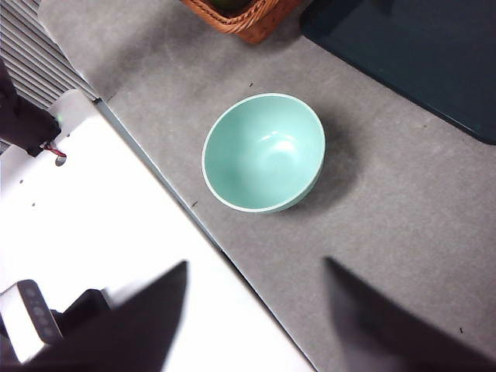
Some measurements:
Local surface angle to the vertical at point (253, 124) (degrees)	25 degrees
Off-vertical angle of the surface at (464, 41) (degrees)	90 degrees
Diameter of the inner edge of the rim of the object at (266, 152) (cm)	11.3 cm
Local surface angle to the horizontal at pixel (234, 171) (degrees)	56 degrees
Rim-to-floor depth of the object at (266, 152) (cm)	5.2 cm
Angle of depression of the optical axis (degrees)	62 degrees
